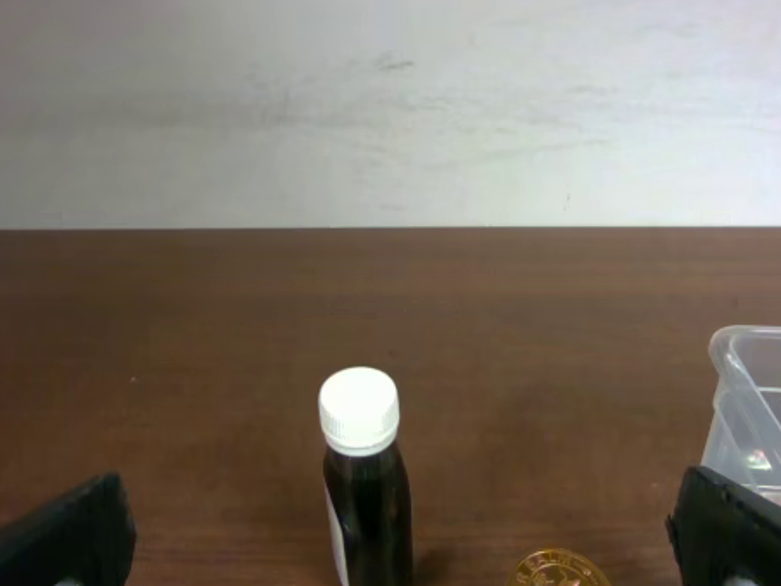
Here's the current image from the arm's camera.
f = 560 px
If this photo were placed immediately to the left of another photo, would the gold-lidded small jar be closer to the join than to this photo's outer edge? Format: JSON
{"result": "yes"}

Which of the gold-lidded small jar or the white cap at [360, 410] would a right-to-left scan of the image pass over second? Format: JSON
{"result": "the white cap"}

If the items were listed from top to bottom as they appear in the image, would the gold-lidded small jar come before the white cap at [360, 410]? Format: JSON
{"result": "no"}

